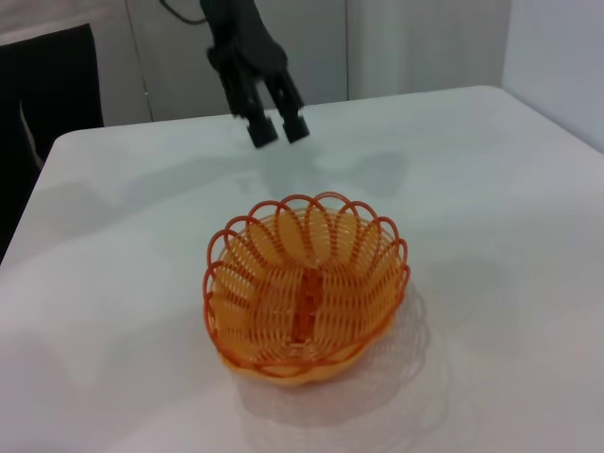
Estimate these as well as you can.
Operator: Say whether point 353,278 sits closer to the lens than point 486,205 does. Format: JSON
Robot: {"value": true}
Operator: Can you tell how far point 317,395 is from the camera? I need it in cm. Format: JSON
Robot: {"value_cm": 36.9}
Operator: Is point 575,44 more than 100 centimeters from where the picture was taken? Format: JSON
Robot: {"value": false}
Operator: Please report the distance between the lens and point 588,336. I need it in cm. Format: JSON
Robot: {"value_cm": 41.2}
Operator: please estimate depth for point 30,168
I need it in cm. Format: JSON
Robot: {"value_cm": 143.5}
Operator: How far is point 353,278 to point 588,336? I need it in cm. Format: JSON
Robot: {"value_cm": 17.3}
